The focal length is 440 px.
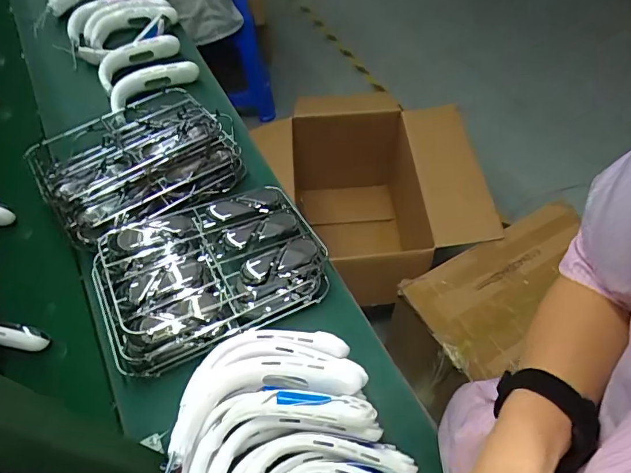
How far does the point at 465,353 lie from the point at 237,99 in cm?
181.1

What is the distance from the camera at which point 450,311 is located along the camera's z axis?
115.2 centimetres

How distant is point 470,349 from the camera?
3.572 feet

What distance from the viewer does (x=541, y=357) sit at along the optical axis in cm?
34.2

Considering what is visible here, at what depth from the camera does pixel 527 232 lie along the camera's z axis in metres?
1.26

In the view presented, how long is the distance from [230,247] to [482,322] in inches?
28.88

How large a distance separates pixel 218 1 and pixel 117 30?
2.192 feet

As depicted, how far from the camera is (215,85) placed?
1142 mm

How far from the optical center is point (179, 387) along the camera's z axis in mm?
692

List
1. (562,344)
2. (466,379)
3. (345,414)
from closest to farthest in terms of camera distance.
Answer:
(562,344)
(345,414)
(466,379)

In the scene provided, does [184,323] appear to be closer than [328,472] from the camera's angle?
No

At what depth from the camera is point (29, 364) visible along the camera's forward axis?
73.2 cm

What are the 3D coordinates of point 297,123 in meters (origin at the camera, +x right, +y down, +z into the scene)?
(-0.067, -0.432, 1.703)

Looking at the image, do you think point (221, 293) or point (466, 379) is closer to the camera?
point (221, 293)

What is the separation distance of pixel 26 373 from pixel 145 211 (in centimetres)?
31.6

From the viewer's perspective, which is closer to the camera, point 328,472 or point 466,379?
point 328,472

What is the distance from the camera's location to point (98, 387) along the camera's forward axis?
0.78m

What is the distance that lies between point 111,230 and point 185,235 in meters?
0.12

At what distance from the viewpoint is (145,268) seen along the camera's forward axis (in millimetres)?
764

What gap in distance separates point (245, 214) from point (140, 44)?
0.61m

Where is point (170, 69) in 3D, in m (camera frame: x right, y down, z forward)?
(-0.347, -0.404, 1.097)

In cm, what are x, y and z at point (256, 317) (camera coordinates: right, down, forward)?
(-9.3, 13.0, 71.8)

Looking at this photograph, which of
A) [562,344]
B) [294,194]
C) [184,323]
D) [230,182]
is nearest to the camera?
[562,344]
